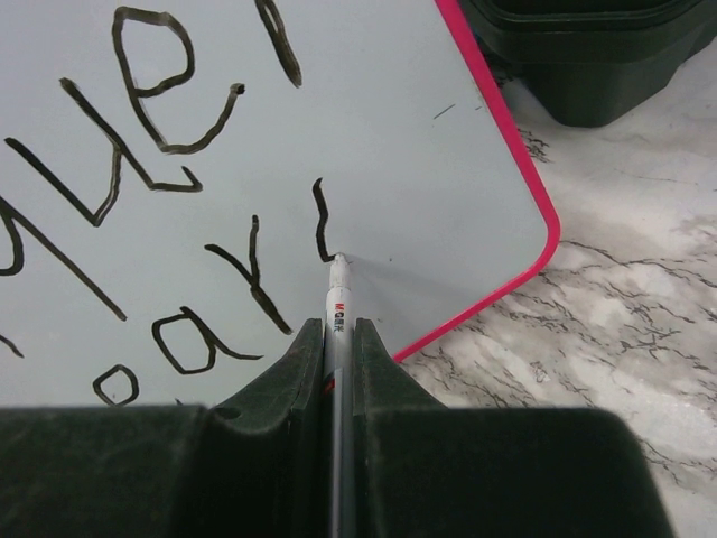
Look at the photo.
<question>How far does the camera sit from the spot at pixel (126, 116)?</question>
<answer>5.5in.</answer>
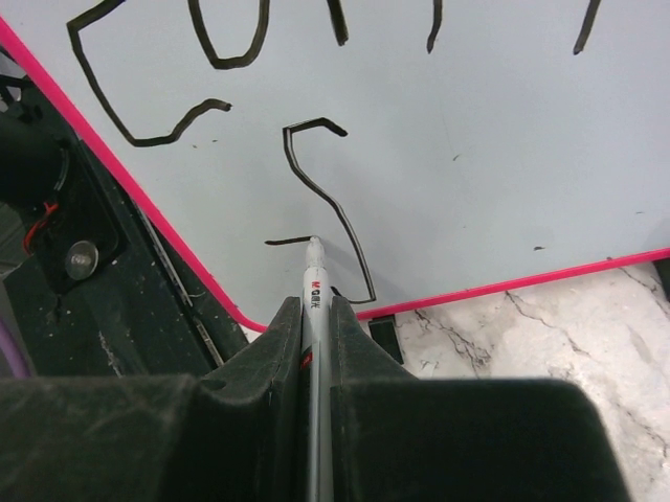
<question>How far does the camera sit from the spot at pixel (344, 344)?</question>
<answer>3.9in.</answer>
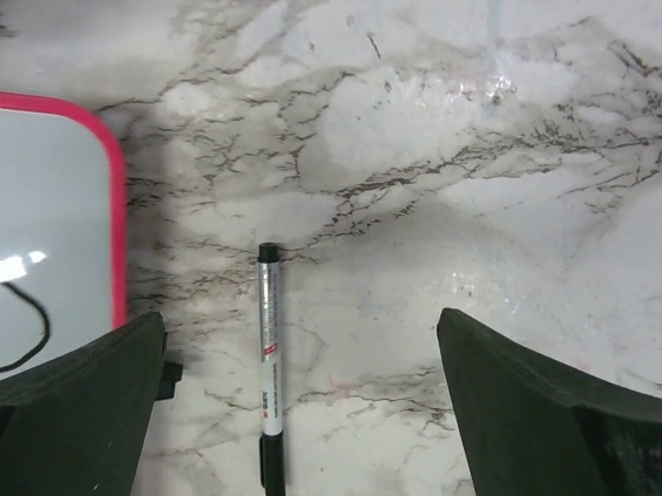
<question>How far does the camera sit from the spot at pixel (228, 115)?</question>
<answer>8.1in.</answer>
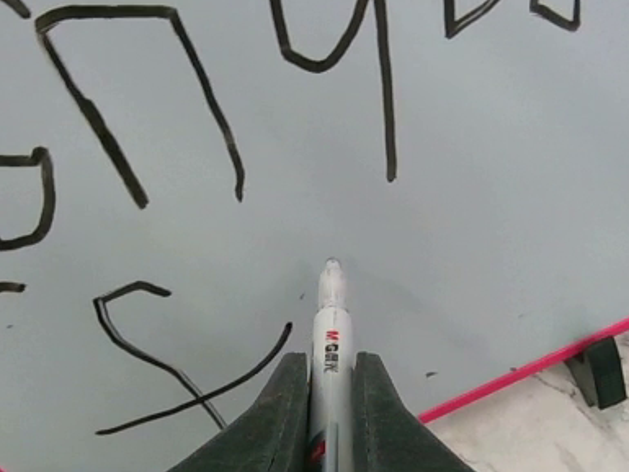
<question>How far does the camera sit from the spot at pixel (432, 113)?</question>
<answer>7.7in.</answer>
